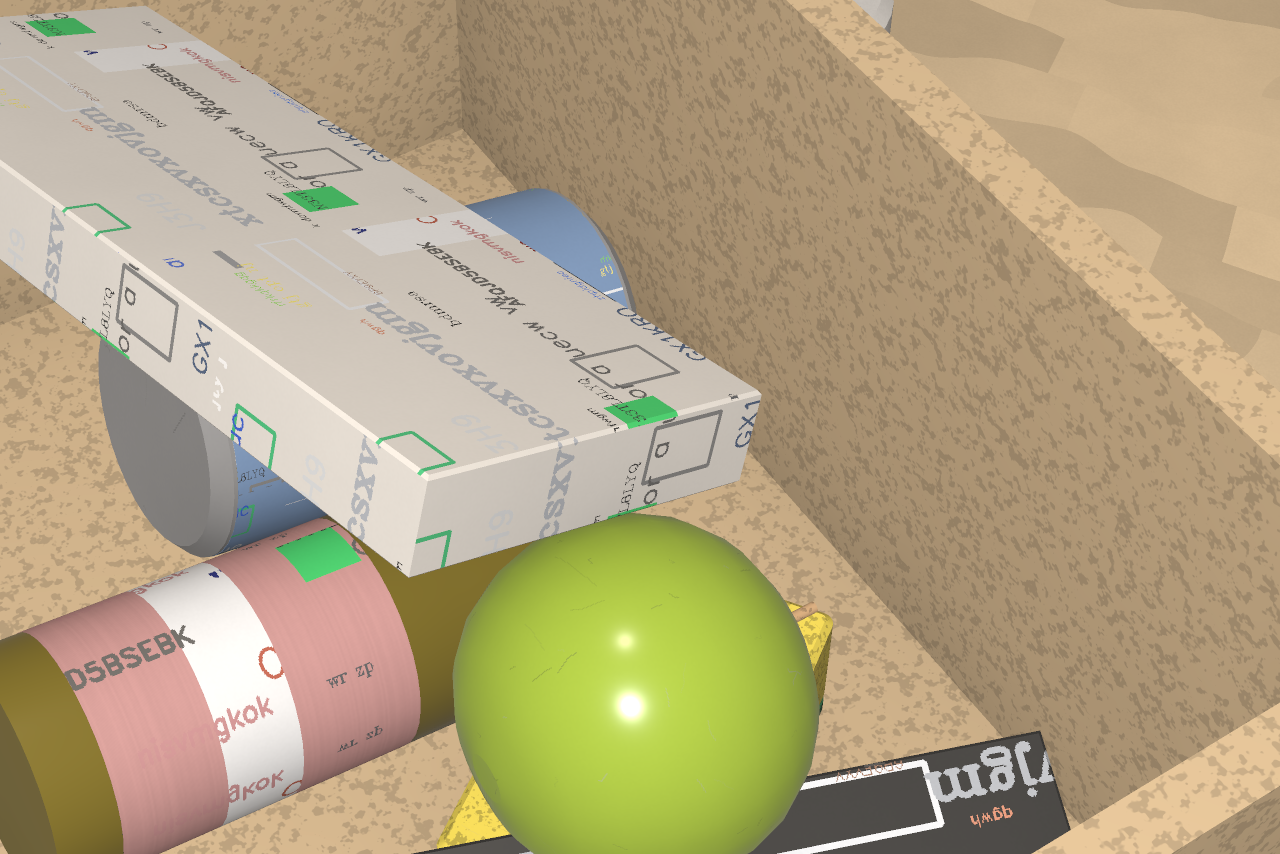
The camera sees the bottle seen at x=223, y=690 at a depth of 54.2 centimeters.
The real-world distance between the box seen at x=338, y=302 and the spot at pixel x=421, y=709 is approximately 10.9 centimeters.
The spot at pixel x=660, y=750 is at a depth of 47.1 centimeters.
Checking the box seen at x=338, y=302 against the spot at pixel x=917, y=722, the one with less depth is the box seen at x=338, y=302.
Of the spot at pixel x=995, y=409 and the spot at pixel x=525, y=712, the shallower in depth is the spot at pixel x=525, y=712.
